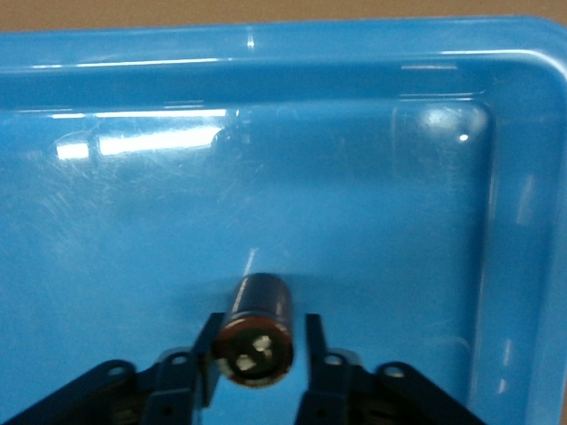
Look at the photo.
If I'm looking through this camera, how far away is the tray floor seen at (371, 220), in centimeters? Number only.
15.9
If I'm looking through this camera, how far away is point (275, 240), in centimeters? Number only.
16.1
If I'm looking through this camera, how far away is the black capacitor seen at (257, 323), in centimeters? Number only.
12.2
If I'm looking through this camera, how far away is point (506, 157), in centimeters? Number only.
14.9
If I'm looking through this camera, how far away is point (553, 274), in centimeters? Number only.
13.9
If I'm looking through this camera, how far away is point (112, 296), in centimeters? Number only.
16.8
